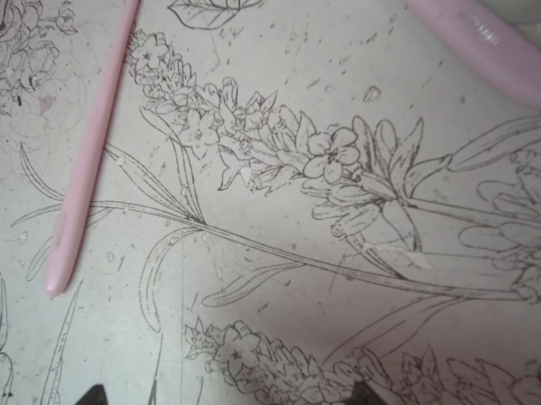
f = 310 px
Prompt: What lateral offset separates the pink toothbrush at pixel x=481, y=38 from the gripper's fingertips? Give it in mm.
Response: right by 90

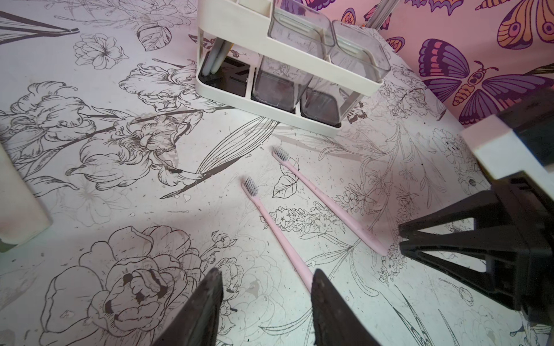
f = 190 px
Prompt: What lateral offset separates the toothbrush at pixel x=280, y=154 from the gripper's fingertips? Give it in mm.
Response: right by 16

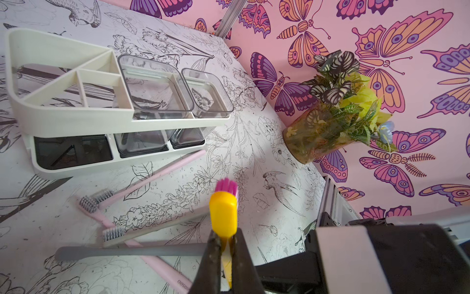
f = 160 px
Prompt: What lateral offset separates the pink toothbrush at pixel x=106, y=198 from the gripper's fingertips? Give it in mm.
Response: left by 143

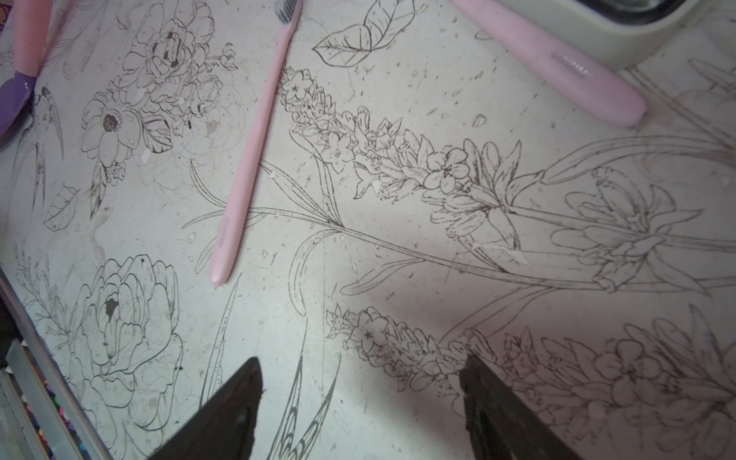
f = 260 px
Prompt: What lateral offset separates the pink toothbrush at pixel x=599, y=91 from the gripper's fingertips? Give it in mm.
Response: right by 101

